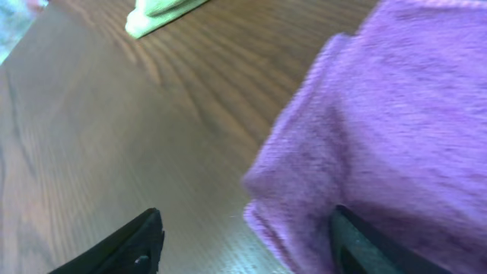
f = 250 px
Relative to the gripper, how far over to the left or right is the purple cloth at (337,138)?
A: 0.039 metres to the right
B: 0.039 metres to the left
A
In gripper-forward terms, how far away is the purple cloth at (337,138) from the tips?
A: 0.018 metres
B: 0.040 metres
A
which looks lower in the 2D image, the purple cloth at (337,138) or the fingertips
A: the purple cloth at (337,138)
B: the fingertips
B
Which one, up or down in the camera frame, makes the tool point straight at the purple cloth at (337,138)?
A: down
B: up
B
